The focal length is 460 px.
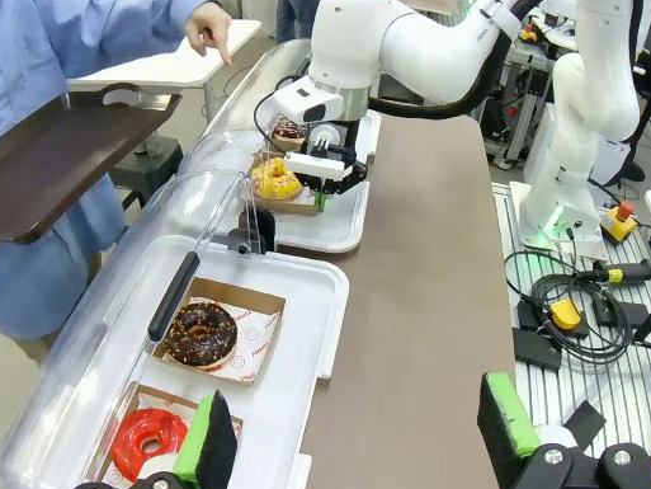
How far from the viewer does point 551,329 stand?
76.5cm

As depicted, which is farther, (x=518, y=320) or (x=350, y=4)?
(x=518, y=320)

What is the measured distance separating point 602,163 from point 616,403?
1711 millimetres

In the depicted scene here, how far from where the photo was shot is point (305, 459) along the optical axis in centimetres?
44.4

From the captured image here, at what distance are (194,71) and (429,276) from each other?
899mm

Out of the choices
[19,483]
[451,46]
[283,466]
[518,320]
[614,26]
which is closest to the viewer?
[19,483]

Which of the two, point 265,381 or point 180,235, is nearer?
point 180,235

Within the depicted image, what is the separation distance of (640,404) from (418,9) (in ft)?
5.969

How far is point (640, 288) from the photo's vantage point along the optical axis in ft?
2.881

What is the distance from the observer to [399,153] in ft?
3.004

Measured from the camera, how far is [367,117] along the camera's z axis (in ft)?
3.210

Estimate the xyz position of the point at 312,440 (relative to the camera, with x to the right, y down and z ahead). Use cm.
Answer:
(-1.4, 22.0, 48.6)

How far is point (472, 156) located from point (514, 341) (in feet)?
1.306

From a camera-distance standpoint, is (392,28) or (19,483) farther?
(392,28)

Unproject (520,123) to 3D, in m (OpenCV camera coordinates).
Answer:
(1.154, -0.716, 2.492)

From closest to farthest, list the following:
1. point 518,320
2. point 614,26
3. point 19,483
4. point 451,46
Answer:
point 19,483 → point 451,46 → point 614,26 → point 518,320

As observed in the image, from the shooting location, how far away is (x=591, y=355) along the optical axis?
2.371ft

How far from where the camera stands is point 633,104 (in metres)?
0.683

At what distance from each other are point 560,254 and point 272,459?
2.576 ft

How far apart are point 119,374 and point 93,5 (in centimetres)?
56.0

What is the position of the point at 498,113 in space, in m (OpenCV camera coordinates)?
(1.103, -0.838, 2.723)

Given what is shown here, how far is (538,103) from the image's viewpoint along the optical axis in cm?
233.6

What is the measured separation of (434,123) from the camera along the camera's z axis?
40.16 inches
